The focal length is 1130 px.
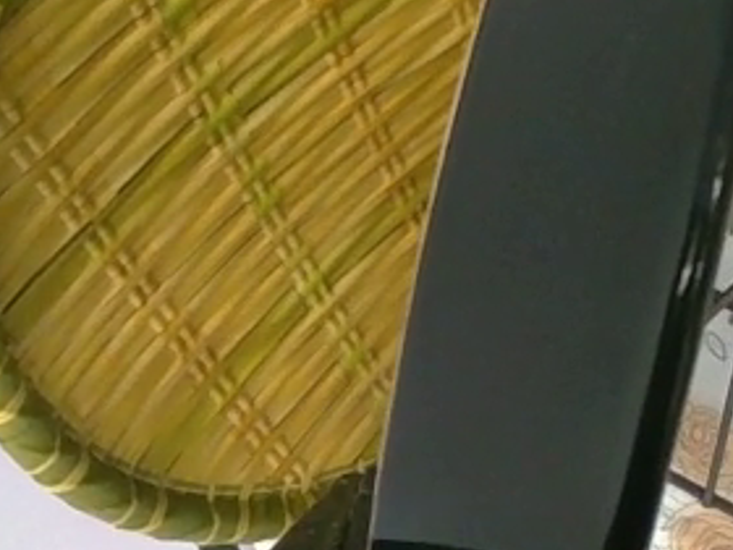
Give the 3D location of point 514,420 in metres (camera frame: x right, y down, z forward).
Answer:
(0.013, 0.013, 0.096)

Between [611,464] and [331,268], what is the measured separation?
149 mm

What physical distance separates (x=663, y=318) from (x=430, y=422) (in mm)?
24

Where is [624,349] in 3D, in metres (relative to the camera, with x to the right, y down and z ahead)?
(0.021, 0.006, 0.091)

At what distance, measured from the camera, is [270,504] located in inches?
9.37

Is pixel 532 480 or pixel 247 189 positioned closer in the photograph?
pixel 532 480

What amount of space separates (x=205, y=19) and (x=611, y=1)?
11.1cm

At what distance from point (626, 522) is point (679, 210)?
2.7cm

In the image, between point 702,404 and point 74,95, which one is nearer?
point 74,95

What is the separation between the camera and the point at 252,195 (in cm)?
21.8

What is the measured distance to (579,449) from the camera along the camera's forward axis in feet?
0.305

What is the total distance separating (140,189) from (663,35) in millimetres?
124

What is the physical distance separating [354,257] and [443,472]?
143 mm

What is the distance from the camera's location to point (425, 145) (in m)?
0.244

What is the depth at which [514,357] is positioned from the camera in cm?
9.6

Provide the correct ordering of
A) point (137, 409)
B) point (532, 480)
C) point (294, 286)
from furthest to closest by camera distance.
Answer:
point (294, 286), point (137, 409), point (532, 480)

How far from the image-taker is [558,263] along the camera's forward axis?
9.4 cm

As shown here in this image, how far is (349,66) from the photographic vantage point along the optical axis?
22.2cm

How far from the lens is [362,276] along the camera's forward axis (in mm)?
244

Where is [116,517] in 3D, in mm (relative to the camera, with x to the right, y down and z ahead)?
(-45, 44, 208)

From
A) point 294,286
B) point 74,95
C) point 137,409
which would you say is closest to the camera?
point 74,95

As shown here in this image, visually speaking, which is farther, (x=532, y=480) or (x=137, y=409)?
(x=137, y=409)

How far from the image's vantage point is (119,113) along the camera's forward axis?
18.7 centimetres
